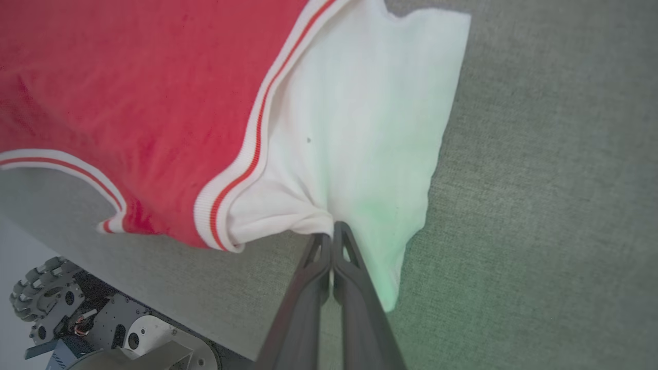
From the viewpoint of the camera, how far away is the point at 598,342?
0.376 feet

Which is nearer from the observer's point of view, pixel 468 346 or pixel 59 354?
pixel 468 346

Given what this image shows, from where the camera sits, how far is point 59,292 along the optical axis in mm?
443

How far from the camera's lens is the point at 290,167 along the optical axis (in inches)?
4.92

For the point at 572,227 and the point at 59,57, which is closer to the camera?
the point at 572,227

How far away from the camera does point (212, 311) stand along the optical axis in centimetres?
16.2

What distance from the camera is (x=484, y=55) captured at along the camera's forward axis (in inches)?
4.74

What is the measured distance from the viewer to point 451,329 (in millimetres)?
130

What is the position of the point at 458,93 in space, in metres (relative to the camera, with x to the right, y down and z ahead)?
(0.063, -0.044, 0.121)

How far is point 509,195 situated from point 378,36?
9.8 centimetres

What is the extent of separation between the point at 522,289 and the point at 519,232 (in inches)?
1.12

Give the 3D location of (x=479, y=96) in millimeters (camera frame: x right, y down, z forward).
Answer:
(73, -43, 120)

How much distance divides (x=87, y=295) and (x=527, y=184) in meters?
0.67

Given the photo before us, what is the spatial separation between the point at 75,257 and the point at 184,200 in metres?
0.14

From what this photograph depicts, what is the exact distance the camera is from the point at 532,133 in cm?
11.6

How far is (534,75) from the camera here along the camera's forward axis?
116mm

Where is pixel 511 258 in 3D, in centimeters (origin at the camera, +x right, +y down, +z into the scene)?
(8.9, 3.5, 12.1)

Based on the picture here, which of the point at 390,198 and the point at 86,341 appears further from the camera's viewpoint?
the point at 86,341

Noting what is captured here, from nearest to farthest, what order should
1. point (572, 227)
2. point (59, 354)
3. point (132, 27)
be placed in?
point (572, 227) → point (132, 27) → point (59, 354)

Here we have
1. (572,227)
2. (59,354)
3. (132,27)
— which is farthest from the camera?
(59,354)

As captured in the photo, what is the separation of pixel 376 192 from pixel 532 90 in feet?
0.29

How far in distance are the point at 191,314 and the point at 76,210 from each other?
4.94 inches

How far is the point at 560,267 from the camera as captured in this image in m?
0.12
